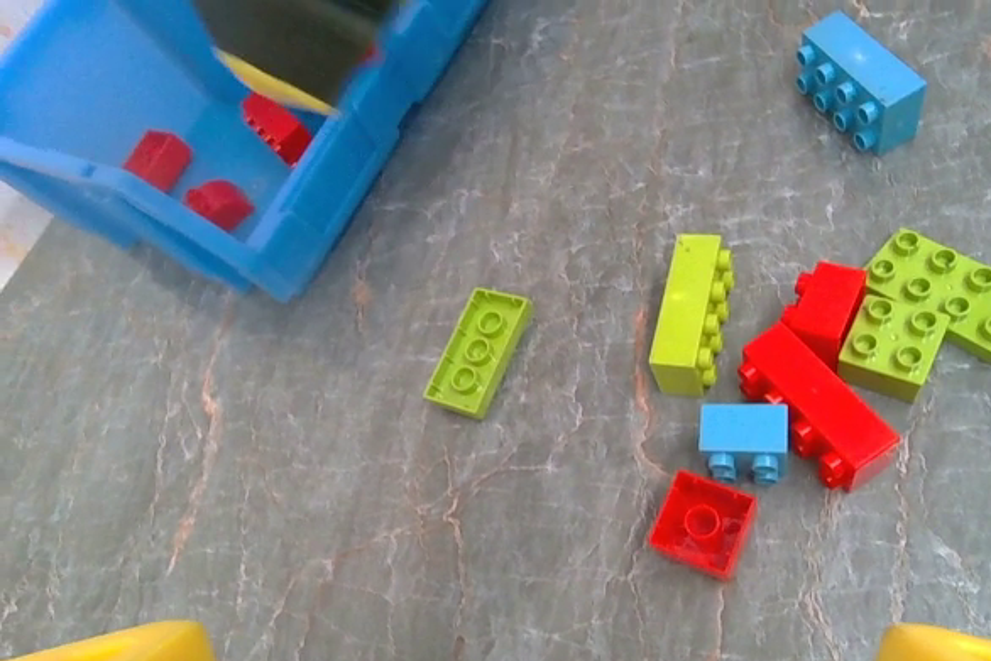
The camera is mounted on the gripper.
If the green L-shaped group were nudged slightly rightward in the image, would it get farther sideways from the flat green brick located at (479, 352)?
Yes
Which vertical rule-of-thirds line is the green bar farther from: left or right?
Left
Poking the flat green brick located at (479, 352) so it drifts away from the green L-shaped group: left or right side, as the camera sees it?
Right
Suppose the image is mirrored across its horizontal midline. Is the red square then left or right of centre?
Right
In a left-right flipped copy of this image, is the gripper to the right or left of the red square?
Right
